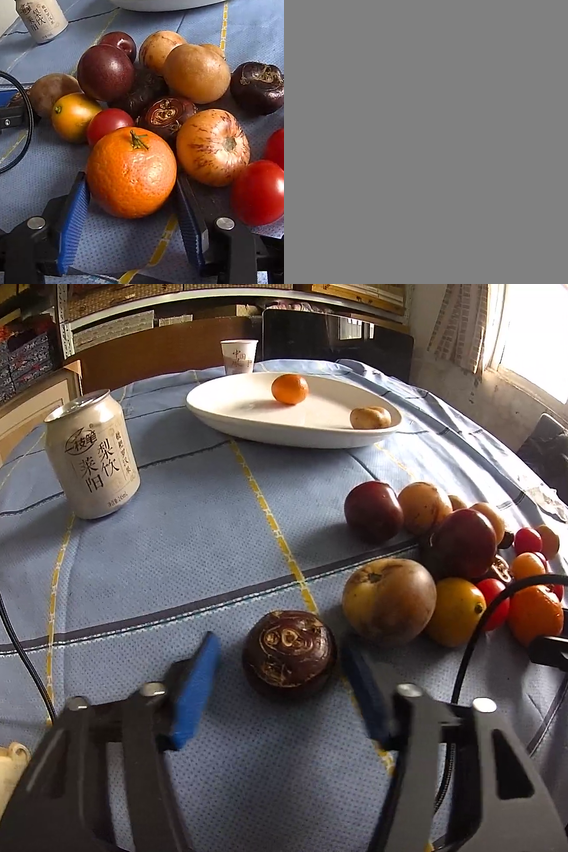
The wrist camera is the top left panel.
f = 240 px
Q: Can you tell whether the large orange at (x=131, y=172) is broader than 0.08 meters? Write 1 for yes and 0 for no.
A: 0
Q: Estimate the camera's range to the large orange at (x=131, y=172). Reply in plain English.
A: 0.102 meters from the camera.
